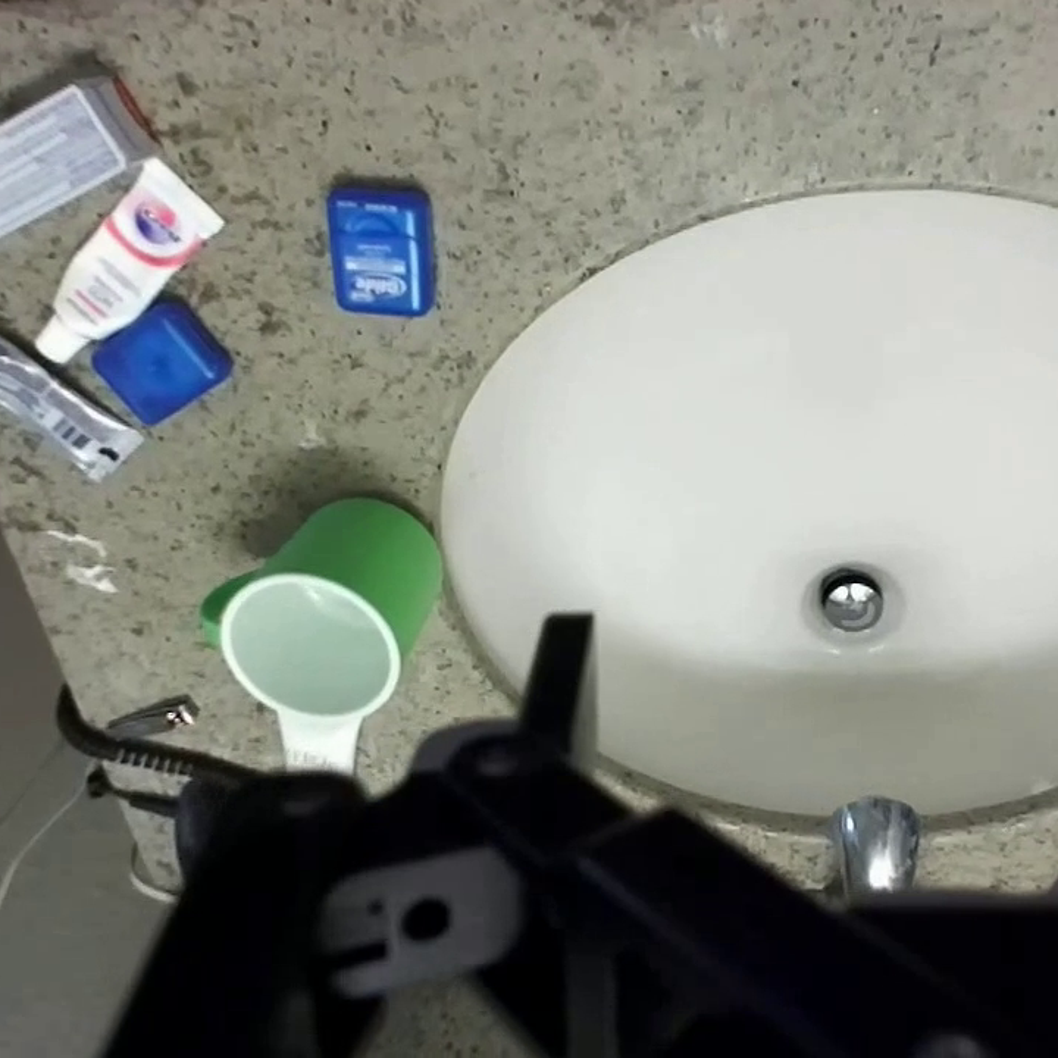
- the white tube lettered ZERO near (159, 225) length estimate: 10.0 centimetres
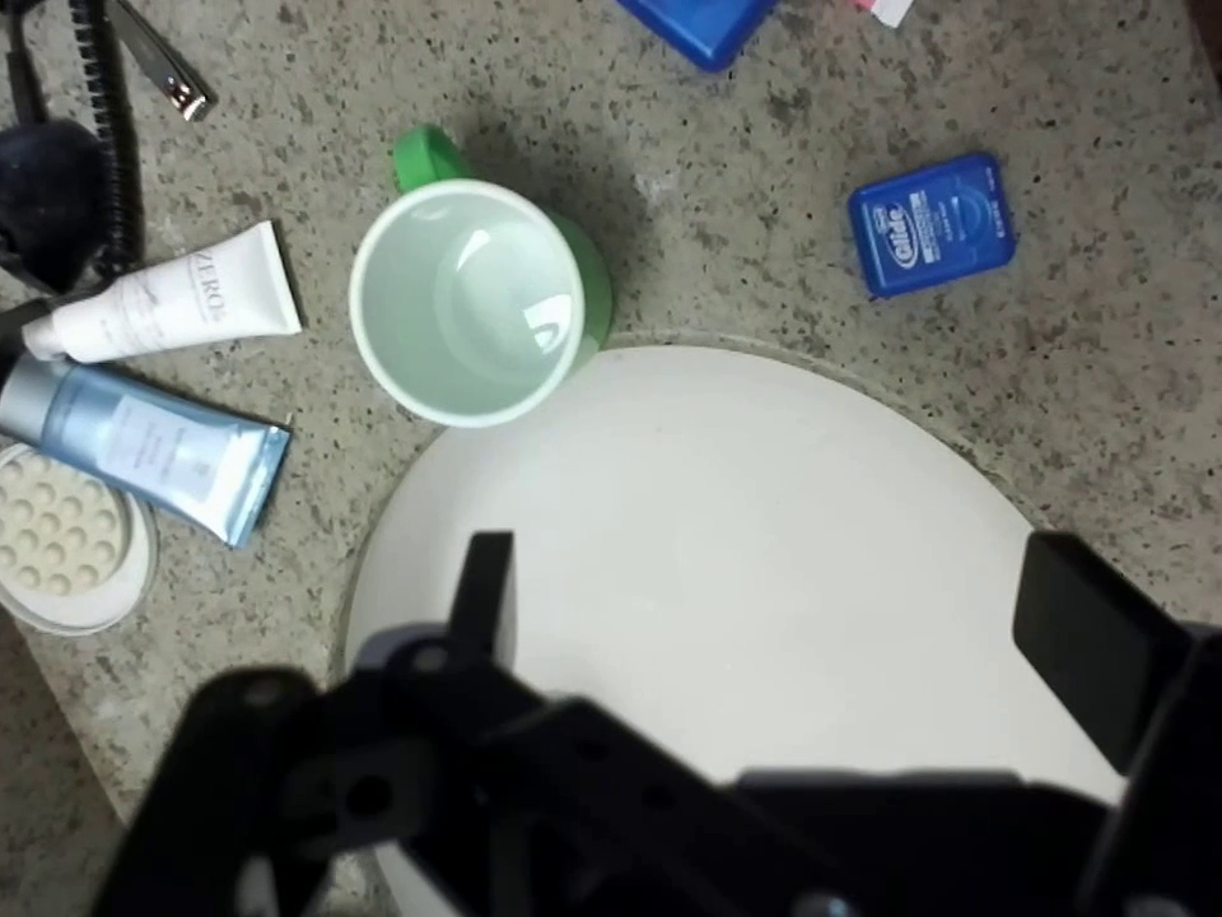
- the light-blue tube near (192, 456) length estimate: 12.0 centimetres
